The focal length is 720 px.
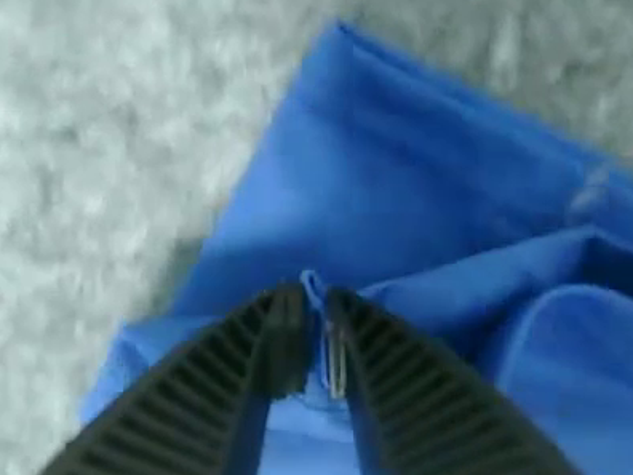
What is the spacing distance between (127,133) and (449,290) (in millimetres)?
72

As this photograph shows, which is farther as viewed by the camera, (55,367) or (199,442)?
(55,367)

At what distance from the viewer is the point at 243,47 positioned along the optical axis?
0.139m

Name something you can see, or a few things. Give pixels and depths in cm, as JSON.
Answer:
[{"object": "blue shirt", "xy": [513, 267], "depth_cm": 13.9}, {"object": "grey mat", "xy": [35, 43], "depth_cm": 13.9}]

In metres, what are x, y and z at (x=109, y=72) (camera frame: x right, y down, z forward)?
(-0.040, -0.032, 0.141)

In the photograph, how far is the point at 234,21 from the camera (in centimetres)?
13.7

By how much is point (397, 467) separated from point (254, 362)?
2.8cm

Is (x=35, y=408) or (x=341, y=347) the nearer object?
(x=341, y=347)

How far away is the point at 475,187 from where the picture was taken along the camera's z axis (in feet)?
0.475

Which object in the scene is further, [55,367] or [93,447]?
[55,367]

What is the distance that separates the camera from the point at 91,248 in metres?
0.158

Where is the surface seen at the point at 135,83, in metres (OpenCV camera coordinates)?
(-0.036, -0.030, 0.142)

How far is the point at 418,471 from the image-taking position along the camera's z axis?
88 mm

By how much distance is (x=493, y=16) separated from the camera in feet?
0.446

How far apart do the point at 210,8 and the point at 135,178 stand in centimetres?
3.9

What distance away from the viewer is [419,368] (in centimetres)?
10.6

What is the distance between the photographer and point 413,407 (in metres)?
0.099
